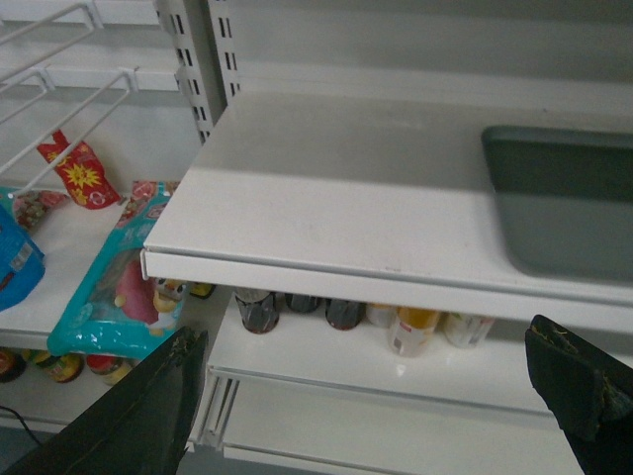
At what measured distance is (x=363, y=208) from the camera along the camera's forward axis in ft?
1.474

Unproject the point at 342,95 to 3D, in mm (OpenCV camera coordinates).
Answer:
(27, -235, 622)

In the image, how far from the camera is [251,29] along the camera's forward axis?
0.569m

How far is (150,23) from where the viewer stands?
54.7 centimetres

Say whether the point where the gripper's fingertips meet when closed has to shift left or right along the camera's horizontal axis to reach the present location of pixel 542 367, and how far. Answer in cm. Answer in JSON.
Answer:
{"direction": "right", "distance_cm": 4.2}

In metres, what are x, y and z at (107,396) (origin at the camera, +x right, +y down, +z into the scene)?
(-0.041, 0.028, 0.075)

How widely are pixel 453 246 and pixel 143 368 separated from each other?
36.8cm

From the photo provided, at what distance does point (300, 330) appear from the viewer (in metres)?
0.675

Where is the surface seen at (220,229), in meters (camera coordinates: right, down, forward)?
(-0.112, -0.019, 0.426)

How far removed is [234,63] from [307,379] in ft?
1.626

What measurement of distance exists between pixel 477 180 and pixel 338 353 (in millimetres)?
341

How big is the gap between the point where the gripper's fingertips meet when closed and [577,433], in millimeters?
50

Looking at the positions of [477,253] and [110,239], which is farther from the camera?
[110,239]

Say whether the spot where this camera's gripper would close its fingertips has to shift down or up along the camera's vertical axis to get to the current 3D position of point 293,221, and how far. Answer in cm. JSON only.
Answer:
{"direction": "up", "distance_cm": 5.0}

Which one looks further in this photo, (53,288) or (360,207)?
(53,288)

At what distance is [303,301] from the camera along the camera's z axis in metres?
0.675

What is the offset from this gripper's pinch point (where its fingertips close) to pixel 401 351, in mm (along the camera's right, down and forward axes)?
(109, 142, 527)

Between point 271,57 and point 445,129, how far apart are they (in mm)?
276

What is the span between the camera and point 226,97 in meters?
0.685

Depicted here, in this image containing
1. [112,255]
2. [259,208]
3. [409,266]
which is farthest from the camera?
[112,255]

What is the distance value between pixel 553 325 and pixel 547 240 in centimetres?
36.0

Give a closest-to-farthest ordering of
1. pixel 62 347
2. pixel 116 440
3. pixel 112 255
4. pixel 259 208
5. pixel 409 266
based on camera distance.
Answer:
pixel 116 440 < pixel 409 266 < pixel 259 208 < pixel 62 347 < pixel 112 255

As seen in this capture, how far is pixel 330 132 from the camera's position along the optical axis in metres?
0.557

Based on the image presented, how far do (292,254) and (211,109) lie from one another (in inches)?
15.35

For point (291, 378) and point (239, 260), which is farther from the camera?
point (291, 378)

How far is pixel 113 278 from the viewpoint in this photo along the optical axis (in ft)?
2.087

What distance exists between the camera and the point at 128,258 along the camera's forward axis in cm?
66.7
